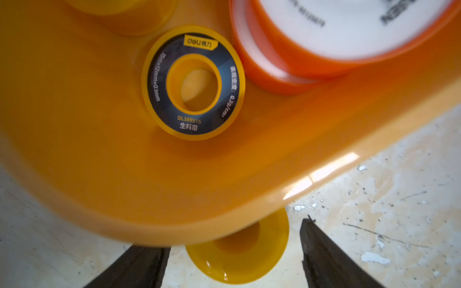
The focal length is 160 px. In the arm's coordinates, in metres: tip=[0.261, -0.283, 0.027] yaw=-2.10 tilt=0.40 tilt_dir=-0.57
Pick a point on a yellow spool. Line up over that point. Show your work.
Yellow spool: pixel (239, 262)
Spot straight below the gripper: (232, 230)
Gap right in the image ≈ 0.003 m
Gap up in the image ≈ -0.012 m
Image right, in the arm's axes = (cos(yaw), sin(yaw)) = (cos(-2.10), sin(-2.10)) = (-0.505, -0.863)
Image up, in the arm's axes = (-sin(yaw), cos(yaw)) = (0.863, -0.505)
Move = gap right × image right + gap up × image up = 0.003 × (-0.505, -0.863) + (-0.012) × (0.863, -0.505) = (-0.012, 0.003) m
New position = tip + move = (0.261, -0.283) + (-0.012, 0.003) = (0.249, -0.280) m
Length of the move = √((-0.012)² + 0.003²) = 0.012 m
Lined up to begin with (within 0.02 m)? 0.012 < 0.02, so yes
